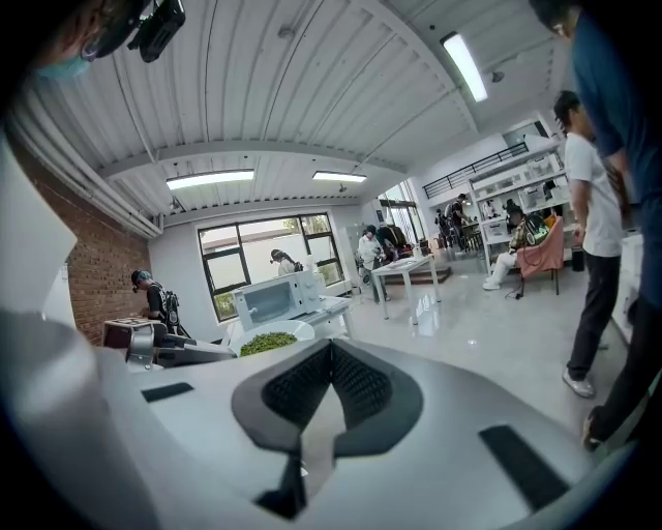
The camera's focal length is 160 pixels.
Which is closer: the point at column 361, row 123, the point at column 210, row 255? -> the point at column 361, row 123
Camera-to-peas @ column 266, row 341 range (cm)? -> about 22 centimeters
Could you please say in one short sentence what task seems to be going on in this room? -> Several people, some wearing head-mounted gear, seem to be working at separate stations, perhaps recording handling demonstrations.
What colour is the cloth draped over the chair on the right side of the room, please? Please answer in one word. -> Pink
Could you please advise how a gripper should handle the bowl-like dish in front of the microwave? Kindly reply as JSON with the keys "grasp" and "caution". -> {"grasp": "Hold the dish firmly by its rim and keep it level while lifting.", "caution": "Move slowly and avoid tilting it so that the contents do not spill."}
